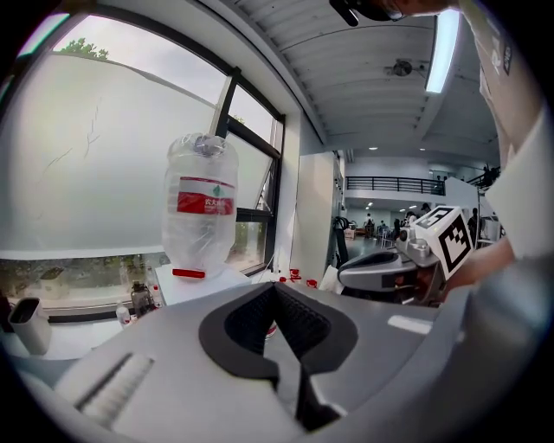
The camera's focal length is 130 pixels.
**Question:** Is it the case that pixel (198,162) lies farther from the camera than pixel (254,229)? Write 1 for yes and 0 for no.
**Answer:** 0

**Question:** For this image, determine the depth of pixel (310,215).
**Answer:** about 1.42 metres

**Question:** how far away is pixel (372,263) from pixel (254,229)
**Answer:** about 1.56 metres

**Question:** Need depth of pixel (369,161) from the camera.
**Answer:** about 6.06 metres

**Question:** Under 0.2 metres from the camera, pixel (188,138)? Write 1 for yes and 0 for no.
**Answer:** 0

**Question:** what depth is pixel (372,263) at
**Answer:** about 0.16 metres

